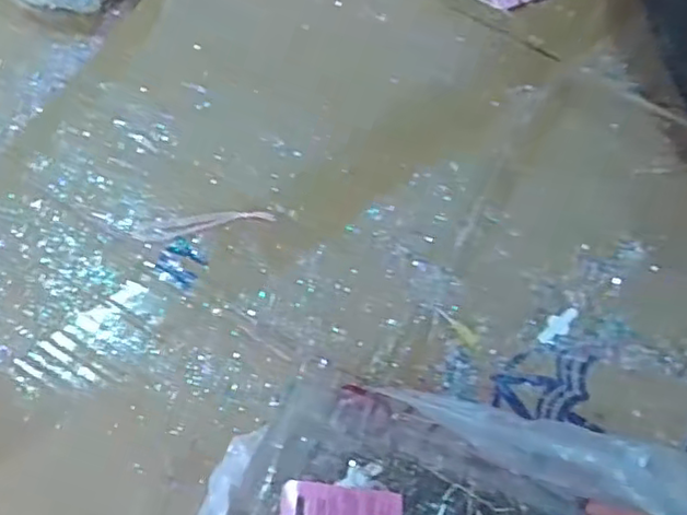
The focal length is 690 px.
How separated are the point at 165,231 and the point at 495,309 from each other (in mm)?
197

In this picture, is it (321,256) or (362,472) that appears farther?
(321,256)

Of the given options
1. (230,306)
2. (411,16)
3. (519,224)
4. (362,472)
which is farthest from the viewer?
(411,16)

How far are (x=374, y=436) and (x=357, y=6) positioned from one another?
0.29 m

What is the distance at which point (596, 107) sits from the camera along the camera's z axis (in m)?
0.48

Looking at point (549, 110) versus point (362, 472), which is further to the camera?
point (549, 110)

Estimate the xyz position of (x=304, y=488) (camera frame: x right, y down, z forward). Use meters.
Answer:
(-0.020, 0.114, 0.334)

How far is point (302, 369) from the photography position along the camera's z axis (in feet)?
1.24

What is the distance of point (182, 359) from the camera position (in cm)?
37.1

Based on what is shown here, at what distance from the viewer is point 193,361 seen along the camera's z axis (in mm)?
371

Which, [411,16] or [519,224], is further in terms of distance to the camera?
[411,16]

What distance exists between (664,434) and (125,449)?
0.29 meters

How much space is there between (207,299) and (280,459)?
0.333 ft

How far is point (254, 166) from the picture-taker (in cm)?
42.9

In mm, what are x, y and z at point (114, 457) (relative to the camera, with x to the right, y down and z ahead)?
(-119, 104, 339)

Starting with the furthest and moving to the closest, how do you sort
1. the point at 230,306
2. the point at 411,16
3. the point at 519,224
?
1. the point at 411,16
2. the point at 519,224
3. the point at 230,306

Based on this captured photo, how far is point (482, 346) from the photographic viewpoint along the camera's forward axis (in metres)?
0.40

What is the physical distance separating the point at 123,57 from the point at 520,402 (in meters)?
0.33

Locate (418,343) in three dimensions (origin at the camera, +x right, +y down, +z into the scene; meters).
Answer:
(0.040, 0.049, 0.396)

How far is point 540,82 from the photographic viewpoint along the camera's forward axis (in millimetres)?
486

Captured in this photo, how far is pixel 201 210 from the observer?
0.41 m

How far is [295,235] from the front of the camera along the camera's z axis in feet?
1.36

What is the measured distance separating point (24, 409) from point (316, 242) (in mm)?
192
